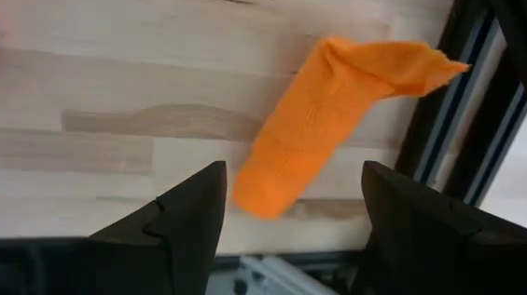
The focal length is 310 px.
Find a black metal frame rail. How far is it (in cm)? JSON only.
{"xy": [486, 126], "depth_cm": 23.3}
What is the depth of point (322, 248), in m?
0.262
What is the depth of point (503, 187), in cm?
27.4
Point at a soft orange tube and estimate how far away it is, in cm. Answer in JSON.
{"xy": [327, 113], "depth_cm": 17.6}
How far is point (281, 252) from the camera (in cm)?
25.2
